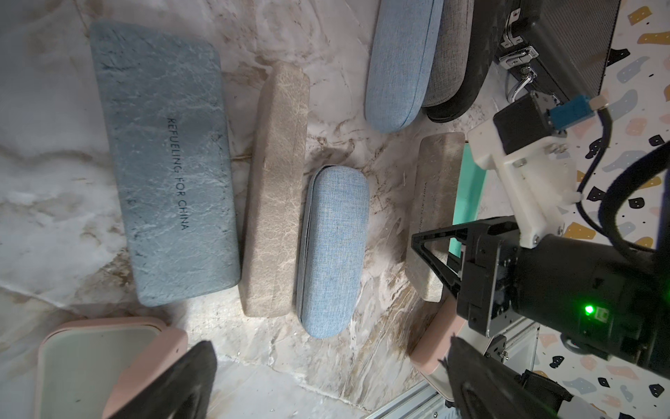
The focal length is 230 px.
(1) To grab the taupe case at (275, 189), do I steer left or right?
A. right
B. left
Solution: B. left
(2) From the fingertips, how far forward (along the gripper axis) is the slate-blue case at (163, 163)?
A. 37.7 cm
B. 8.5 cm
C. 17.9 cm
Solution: B. 8.5 cm
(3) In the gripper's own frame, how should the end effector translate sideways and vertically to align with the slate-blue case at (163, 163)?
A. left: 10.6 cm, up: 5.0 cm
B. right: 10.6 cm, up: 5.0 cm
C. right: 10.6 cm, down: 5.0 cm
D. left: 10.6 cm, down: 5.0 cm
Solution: A. left: 10.6 cm, up: 5.0 cm
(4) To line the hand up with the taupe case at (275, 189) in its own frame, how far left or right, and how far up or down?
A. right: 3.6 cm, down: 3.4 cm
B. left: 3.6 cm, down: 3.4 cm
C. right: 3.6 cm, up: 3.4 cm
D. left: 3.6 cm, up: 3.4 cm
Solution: D. left: 3.6 cm, up: 3.4 cm
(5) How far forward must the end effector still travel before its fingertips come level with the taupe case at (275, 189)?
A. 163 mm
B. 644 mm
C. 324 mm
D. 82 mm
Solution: D. 82 mm
